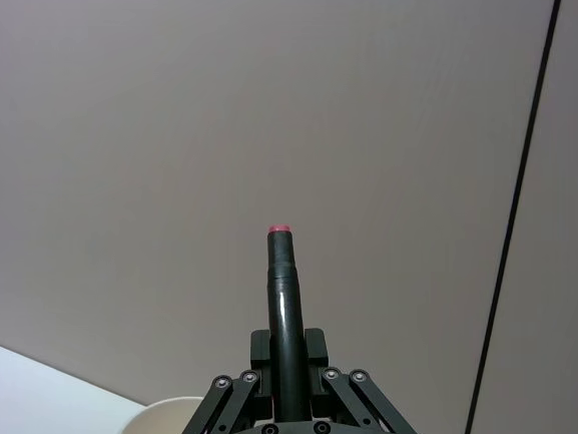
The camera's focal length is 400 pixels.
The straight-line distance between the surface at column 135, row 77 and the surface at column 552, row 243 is 0.397 m.
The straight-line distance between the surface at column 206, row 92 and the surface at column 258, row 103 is 0.056 m.
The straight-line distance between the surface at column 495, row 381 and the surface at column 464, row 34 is 0.265 m.
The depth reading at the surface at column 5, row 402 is 0.429 m.
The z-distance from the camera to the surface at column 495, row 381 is 0.312 m.
